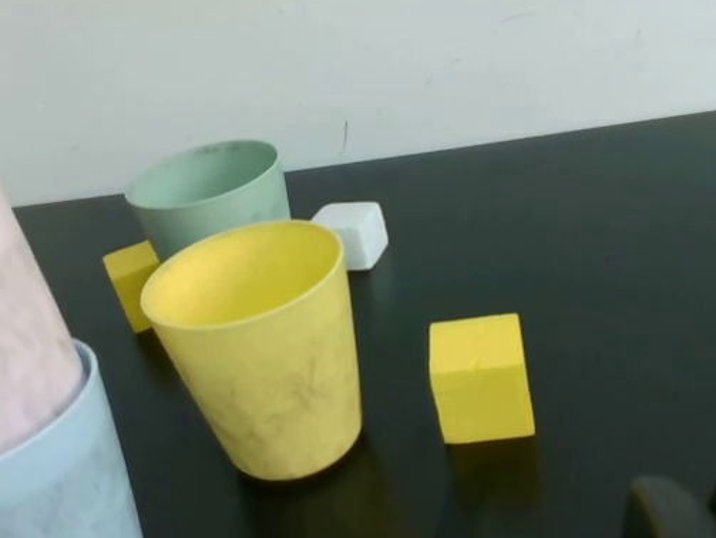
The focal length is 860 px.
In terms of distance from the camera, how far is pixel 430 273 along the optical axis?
1.527 ft

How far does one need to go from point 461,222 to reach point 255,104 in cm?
20.2

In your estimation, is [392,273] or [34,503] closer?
[34,503]

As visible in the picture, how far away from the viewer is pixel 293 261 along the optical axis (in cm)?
35.4

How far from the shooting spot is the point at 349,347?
0.331m

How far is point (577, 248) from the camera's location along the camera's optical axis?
0.457m

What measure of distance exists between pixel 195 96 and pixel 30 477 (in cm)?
42.1

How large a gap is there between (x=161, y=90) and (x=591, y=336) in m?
0.385

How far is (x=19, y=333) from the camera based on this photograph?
0.814ft

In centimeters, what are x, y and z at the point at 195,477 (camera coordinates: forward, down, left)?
(35.8, 8.8, 6.8)

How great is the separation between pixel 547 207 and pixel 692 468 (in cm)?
22.6

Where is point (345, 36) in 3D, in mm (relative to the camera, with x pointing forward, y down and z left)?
(592, -158, 9)

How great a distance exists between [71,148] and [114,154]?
35 mm

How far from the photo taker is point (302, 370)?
0.310 metres

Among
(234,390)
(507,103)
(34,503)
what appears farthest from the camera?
(507,103)

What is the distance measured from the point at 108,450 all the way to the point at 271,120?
383mm

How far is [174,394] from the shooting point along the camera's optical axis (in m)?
0.416

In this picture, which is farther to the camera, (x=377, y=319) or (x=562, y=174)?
(x=562, y=174)

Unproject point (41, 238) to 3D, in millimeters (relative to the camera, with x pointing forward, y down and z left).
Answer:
(628, -22, 231)

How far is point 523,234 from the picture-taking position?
48.2cm

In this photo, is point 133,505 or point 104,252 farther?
point 104,252

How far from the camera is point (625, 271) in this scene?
1.402ft

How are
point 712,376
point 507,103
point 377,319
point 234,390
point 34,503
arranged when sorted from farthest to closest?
point 507,103
point 377,319
point 712,376
point 234,390
point 34,503
